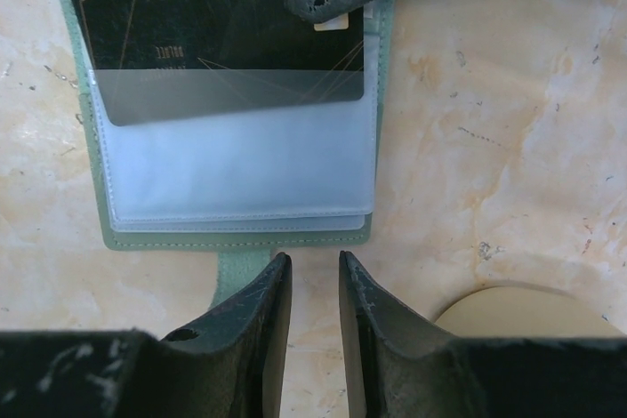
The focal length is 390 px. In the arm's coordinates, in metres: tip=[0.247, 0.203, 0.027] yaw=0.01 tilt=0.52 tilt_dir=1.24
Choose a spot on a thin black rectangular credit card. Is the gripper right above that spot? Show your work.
Thin black rectangular credit card: at (200, 52)
Where the gripper would land: (308, 243)
Error right in the picture ≈ -0.035 m
Error up in the picture ≈ 0.074 m
Picture right, in the arm's axes = (cos(yaw), sin(yaw)) = (cos(0.01), sin(0.01)) = (1.000, 0.010)
Picture up, in the arm's axes = (-sin(yaw), cos(yaw)) = (-0.010, 1.000)
Move = error right × picture right + error up × picture up = -0.035 × (1.000, 0.010) + 0.074 × (-0.010, 1.000) = (-0.036, 0.074) m
Target = tip + move = (0.247, 0.203) + (-0.036, 0.074) = (0.211, 0.277) m
Length of the move = √((-0.036)² + 0.074²) = 0.082 m
Lined up (within 0.02 m)? 0.082 ≥ 0.02, so no
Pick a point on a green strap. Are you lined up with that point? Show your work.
Green strap: at (242, 266)
Where the gripper would land: (308, 243)
Error right in the picture ≈ -0.028 m
Error up in the picture ≈ -0.008 m
Picture right, in the arm's axes = (cos(yaw), sin(yaw)) = (cos(0.01), sin(0.01)) = (1.000, 0.010)
Picture up, in the arm's axes = (-sin(yaw), cos(yaw)) = (-0.010, 1.000)
Move = error right × picture right + error up × picture up = -0.028 × (1.000, 0.010) + (-0.008) × (-0.010, 1.000) = (-0.028, -0.008) m
Target = tip + move = (0.247, 0.203) + (-0.028, -0.008) = (0.219, 0.195) m
Length of the move = √((-0.028)² + (-0.008)²) = 0.029 m
Lined up (within 0.02 m)? 0.029 ≥ 0.02, so no
